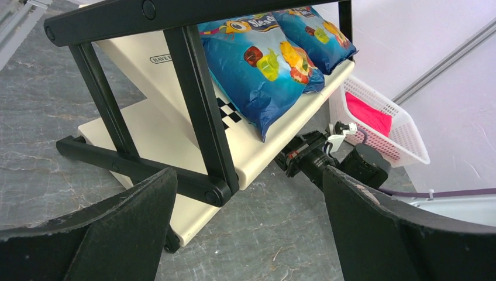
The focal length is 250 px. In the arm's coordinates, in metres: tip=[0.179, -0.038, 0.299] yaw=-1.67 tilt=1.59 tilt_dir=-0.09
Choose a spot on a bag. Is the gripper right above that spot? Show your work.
Bag: at (262, 71)
Where the gripper would land: (152, 277)
Error right in the picture ≈ 0.033 m
Error up in the picture ≈ 0.163 m
Picture right, in the arm's axes = (cos(yaw), sin(yaw)) = (cos(-1.67), sin(-1.67)) = (-0.099, -0.995)
Picture up, in the arm's axes = (-sin(yaw), cos(yaw)) = (0.995, -0.099)
Move = error right × picture right + error up × picture up = 0.033 × (-0.099, -0.995) + 0.163 × (0.995, -0.099) = (0.159, -0.049) m
Target = tip + move = (0.179, -0.038) + (0.159, -0.049) = (0.338, -0.087) m
Distance to move = √(0.159² + (-0.049)²) = 0.166 m
Lined up (within 0.02 m)? 0.166 ≥ 0.02, so no
